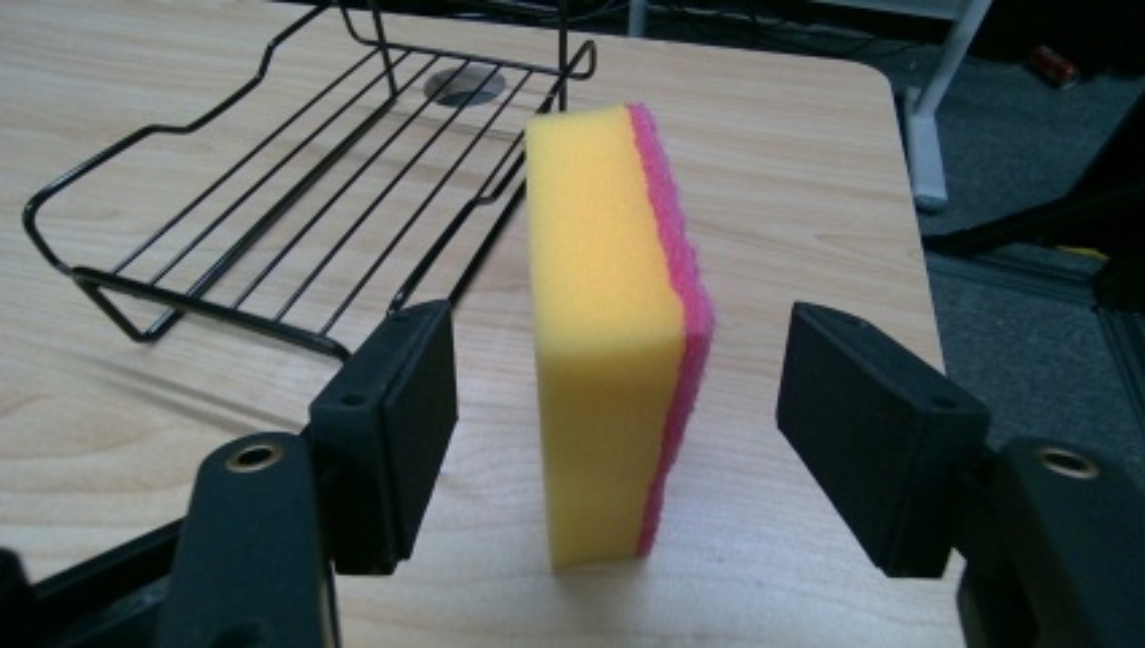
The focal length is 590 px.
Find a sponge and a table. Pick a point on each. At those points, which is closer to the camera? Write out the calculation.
Sponge: pixel (614, 325), depth ≈ 9.4 cm
Table: pixel (797, 174), depth ≈ 29.6 cm
Comparison: 9.4 < 29.6
Closer: sponge
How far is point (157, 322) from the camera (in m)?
0.23
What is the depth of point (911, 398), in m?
0.07
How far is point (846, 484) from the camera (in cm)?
8.0
